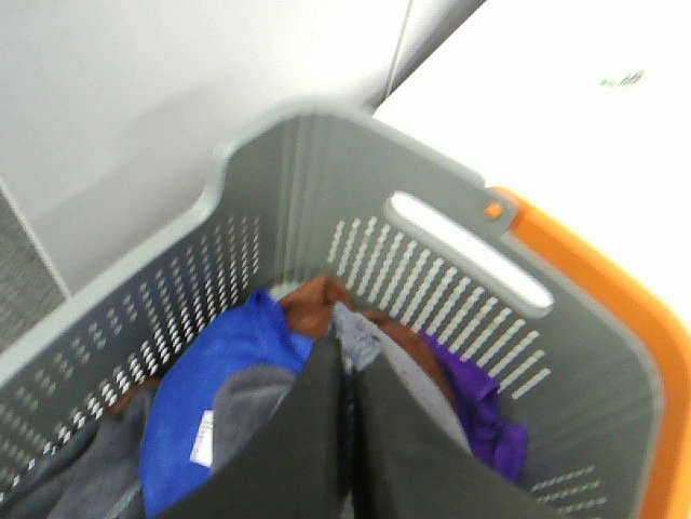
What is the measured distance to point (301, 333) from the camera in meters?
0.360

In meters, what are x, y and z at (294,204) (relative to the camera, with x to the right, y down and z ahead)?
(-0.033, -0.021, 0.361)

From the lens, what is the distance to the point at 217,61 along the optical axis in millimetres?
381

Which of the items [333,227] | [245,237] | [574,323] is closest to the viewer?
[574,323]

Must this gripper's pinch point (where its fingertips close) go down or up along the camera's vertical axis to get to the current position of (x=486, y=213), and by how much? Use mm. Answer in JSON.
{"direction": "up", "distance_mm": 44}

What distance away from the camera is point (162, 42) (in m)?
0.331

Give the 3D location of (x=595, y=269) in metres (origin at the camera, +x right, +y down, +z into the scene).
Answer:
(0.129, 0.017, 0.274)

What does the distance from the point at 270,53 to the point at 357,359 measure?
1.199 ft

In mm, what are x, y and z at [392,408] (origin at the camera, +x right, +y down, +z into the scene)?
(8, 28, 87)

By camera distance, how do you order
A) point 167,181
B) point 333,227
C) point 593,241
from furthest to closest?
point 593,241 > point 167,181 > point 333,227

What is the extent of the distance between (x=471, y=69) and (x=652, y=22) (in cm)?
30.9

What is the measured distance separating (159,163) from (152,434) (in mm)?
193

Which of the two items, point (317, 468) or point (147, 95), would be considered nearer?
point (317, 468)

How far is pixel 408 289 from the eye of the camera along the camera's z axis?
38.2cm

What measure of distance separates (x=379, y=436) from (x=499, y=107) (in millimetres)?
576

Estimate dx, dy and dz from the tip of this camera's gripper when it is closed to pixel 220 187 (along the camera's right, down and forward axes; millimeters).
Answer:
(-66, -58, 168)

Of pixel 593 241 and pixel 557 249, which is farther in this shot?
pixel 593 241

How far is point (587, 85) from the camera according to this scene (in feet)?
2.104

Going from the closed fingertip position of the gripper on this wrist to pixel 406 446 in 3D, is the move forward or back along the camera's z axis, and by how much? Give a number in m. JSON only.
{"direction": "back", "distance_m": 0.045}

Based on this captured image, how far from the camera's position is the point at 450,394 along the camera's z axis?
14.70 inches

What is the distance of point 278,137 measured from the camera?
30.7cm

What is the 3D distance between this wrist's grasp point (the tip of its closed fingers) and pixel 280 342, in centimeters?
22.1

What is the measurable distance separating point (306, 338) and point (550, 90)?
45.2 cm

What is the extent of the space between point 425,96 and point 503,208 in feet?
1.103

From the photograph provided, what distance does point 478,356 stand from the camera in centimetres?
37.4

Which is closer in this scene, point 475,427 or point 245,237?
point 245,237

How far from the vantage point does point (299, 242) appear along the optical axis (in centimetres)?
39.5
